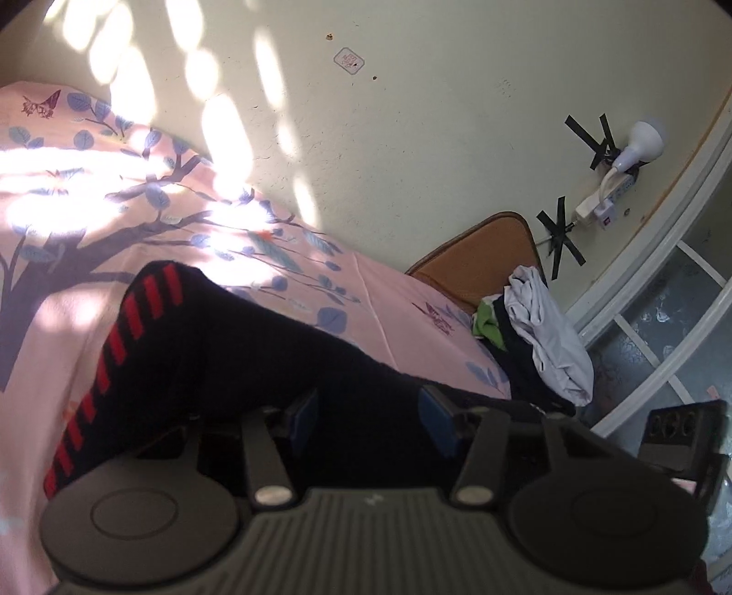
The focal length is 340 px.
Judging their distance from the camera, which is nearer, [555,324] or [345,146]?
[345,146]

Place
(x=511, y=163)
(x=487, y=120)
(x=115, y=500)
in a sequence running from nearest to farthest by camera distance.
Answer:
1. (x=115, y=500)
2. (x=487, y=120)
3. (x=511, y=163)

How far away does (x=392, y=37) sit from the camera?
1.050ft

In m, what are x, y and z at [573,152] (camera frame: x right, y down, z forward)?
(0.364, -0.295, 0.491)

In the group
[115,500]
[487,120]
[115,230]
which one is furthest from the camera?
[487,120]

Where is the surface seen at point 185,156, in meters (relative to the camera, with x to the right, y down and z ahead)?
(-0.227, -0.190, 0.333)

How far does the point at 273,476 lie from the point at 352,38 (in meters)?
0.443

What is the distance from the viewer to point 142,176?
0.268m

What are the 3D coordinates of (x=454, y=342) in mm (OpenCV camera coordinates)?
(112, 39, 467)

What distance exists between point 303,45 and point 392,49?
11.2cm

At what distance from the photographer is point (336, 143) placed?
40.4 cm

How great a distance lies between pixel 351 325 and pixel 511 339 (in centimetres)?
30.8

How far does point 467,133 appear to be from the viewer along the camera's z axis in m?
0.434

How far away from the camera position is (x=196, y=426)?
8.9 centimetres

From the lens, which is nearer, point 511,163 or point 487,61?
point 487,61

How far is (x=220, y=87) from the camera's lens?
31.1cm

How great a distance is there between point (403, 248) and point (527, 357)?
0.861 ft

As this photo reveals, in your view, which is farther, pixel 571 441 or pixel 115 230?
pixel 115 230

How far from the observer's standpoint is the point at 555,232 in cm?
60.7

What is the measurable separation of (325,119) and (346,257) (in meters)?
0.193

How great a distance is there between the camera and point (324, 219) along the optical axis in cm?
47.3

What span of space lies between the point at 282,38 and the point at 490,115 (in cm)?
30.8

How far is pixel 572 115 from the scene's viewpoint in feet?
1.442
